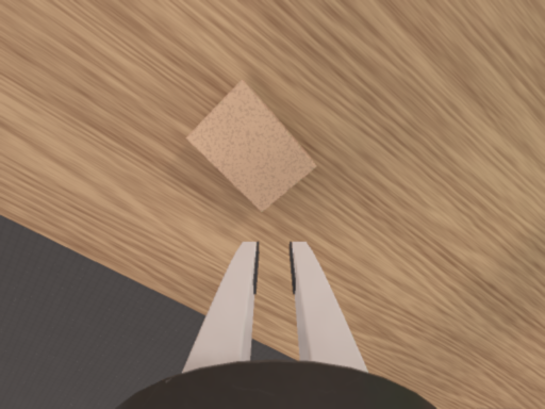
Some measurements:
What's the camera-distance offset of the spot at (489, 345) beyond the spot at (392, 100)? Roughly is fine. Behind the spot at (392, 100), at a greater camera distance, sits the spot at (489, 345), by 9cm.
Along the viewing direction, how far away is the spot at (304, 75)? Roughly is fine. From the viewpoint of this photo, the spot at (304, 75) is 16cm away.
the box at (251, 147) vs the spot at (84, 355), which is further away In terms of distance to the camera, between the box at (251, 147) and the spot at (84, 355) the larger belongs to the spot at (84, 355).
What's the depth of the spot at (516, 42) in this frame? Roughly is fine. The camera is separated from the spot at (516, 42) by 15cm.
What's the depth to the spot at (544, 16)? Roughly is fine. The depth of the spot at (544, 16) is 15cm.
